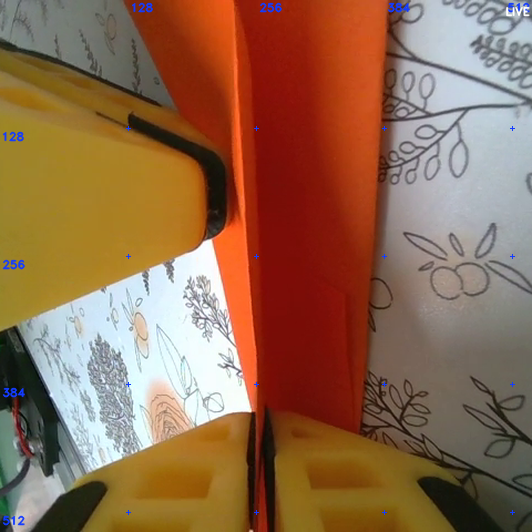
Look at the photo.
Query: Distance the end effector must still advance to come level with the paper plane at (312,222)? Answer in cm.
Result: About 0.6 centimeters.
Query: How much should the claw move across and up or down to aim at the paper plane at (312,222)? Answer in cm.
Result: Right: 0.9 centimeters, up: 4.5 centimeters.
